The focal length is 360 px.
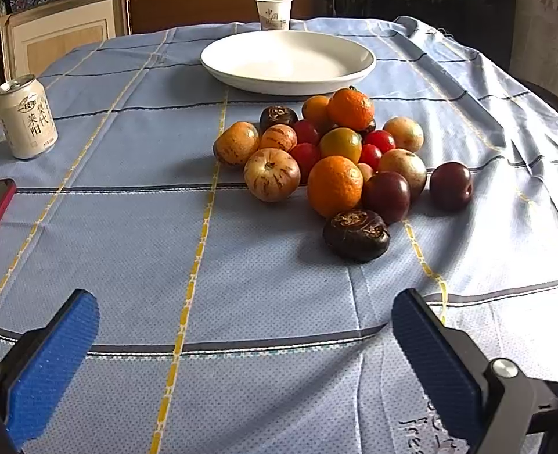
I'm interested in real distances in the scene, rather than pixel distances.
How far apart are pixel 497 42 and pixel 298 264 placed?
5.913 feet

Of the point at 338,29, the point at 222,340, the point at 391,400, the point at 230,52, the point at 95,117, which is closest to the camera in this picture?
the point at 391,400

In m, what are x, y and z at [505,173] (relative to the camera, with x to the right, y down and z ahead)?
(0.241, -0.050, 0.321)

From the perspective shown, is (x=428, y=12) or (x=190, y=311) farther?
(x=428, y=12)

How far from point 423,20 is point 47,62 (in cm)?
168.3

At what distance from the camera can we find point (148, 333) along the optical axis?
198 millimetres

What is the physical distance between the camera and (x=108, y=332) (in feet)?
0.646

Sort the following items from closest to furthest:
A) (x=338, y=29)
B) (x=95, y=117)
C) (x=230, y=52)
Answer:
(x=95, y=117)
(x=230, y=52)
(x=338, y=29)

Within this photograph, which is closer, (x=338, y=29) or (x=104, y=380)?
(x=104, y=380)

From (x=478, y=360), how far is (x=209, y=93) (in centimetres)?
45.7

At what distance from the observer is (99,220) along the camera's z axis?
10.95 inches

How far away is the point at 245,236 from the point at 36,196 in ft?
0.736

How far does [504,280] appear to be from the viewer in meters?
0.222

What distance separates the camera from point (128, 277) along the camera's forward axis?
0.234 m

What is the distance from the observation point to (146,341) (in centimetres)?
19.3

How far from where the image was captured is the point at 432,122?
40.6 centimetres

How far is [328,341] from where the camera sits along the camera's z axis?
0.190 meters

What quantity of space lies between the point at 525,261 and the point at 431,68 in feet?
1.382

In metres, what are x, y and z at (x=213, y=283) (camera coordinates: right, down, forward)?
(-0.042, 0.037, 0.230)

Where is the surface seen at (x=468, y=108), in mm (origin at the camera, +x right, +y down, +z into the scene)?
(271, -158, 433)

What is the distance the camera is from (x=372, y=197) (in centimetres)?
26.3

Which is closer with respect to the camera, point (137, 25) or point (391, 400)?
point (391, 400)

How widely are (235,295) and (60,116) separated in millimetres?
397
